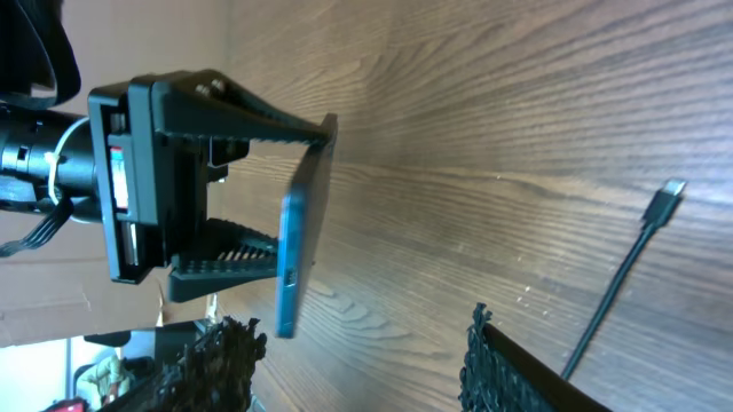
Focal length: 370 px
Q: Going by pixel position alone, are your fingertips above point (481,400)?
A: yes
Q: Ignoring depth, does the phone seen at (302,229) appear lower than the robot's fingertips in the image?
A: no
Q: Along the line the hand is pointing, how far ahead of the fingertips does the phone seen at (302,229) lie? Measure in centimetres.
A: 5.8
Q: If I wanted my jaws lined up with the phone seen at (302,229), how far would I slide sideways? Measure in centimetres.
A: left: 2.4
